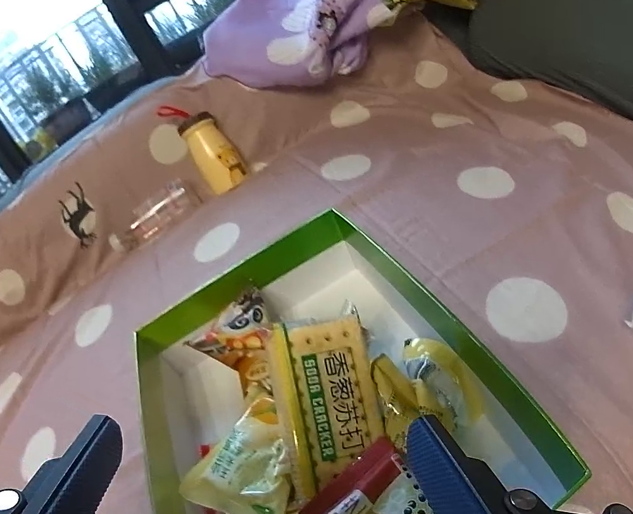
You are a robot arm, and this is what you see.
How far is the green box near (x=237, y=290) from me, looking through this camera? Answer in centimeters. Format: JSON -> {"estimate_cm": 33.1}
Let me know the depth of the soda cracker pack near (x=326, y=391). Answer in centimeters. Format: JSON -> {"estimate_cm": 21.7}
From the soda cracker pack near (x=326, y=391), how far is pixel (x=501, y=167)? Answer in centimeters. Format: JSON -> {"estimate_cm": 36.9}
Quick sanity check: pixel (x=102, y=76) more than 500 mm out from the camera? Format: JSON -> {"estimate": true}
